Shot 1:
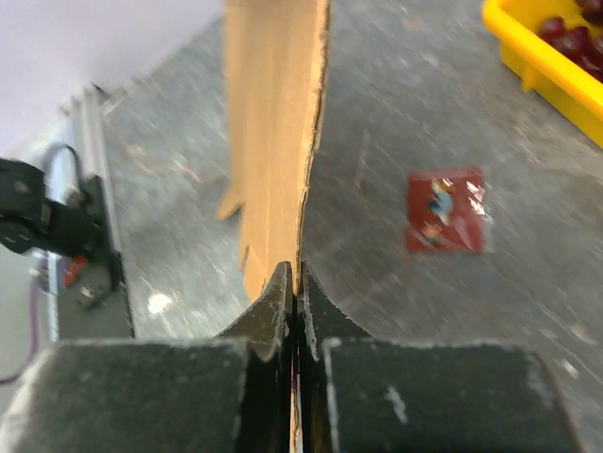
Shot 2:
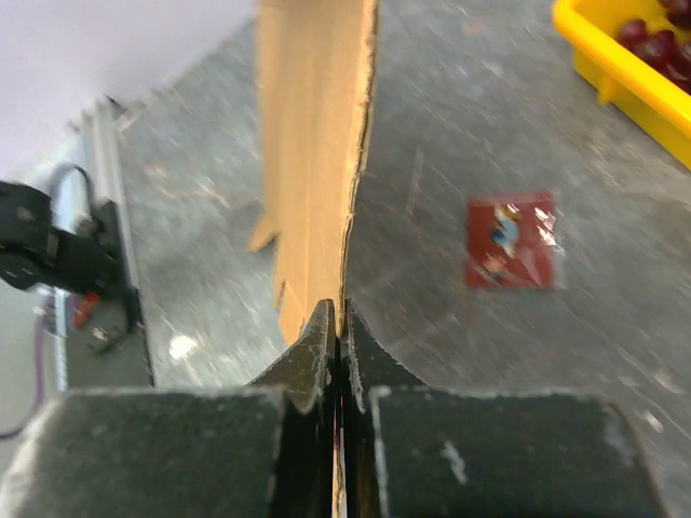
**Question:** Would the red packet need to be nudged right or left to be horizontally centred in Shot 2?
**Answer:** Left

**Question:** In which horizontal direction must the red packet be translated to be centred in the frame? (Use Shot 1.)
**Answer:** Left

